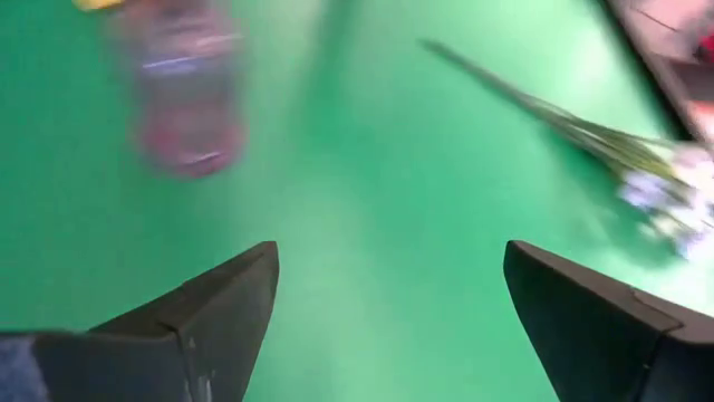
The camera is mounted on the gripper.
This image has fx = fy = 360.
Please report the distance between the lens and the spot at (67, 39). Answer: The depth is 26.8cm.
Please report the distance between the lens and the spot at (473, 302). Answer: The depth is 26.1cm.
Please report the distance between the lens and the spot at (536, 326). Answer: The depth is 9.3cm.
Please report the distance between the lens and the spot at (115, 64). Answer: The depth is 26.9cm.
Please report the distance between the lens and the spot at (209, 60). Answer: The depth is 17.7cm.
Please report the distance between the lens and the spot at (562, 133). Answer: The depth is 37.7cm.
